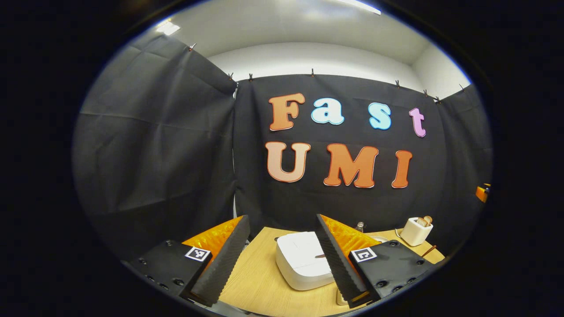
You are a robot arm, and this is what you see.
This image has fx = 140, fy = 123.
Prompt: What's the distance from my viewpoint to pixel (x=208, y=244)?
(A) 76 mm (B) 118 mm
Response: A

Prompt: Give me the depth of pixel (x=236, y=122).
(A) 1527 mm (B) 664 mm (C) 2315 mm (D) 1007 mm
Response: D

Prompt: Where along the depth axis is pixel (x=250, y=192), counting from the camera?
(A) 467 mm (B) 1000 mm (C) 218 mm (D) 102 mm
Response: B

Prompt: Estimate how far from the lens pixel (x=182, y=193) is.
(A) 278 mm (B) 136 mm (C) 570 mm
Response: C

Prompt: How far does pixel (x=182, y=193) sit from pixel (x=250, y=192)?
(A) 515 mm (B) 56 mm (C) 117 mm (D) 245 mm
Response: A

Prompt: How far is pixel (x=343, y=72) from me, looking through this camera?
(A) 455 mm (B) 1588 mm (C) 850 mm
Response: C

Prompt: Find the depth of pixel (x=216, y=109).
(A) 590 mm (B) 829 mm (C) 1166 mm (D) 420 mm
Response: B

